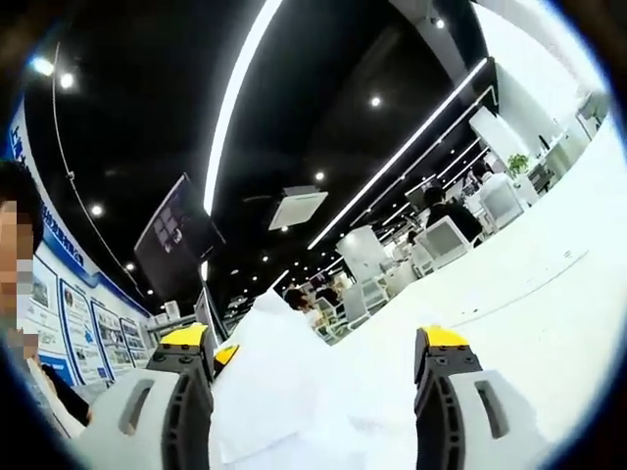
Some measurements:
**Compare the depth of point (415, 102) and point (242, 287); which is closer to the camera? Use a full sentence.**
Point (415, 102) and point (242, 287) differ in depth, and the closer of them is point (415, 102).

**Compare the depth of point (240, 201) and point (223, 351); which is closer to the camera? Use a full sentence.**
Point (240, 201) and point (223, 351) differ in depth, and the closer of them is point (223, 351).

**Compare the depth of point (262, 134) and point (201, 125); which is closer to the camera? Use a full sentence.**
Point (262, 134) and point (201, 125) differ in depth, and the closer of them is point (201, 125).

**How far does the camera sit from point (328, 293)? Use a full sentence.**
The distance between the lens and point (328, 293) is 4.5 m.

